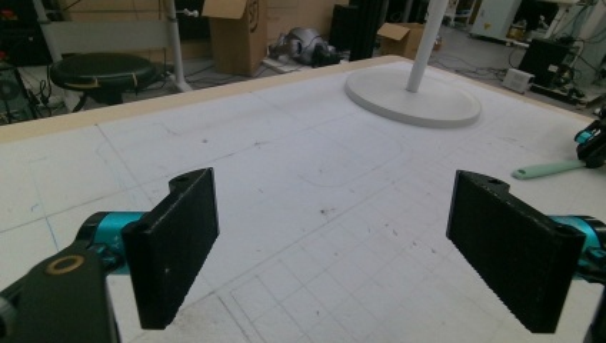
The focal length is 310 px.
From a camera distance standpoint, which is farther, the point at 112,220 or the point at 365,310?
the point at 365,310

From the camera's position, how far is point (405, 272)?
21.5 cm

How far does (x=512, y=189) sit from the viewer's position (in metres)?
0.313

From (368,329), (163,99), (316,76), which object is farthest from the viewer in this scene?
(316,76)

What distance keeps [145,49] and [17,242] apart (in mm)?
1899

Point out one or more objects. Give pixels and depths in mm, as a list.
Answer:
- utensil (546,170): 341 mm

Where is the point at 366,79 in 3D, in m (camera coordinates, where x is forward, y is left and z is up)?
(0.520, -0.106, 0.155)

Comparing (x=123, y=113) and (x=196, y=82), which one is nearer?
(x=123, y=113)

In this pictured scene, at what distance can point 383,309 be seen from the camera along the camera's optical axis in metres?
0.190

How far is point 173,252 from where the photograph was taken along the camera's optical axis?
0.244 ft

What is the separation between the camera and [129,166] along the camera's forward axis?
28.1 centimetres

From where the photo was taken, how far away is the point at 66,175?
0.262 m

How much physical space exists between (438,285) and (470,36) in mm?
5267

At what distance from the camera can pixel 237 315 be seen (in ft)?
0.583

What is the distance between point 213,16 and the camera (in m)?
2.029

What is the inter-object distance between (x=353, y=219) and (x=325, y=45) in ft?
8.661

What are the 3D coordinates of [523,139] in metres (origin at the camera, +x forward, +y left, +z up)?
(0.413, -0.296, 0.043)

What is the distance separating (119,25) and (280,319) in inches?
76.85
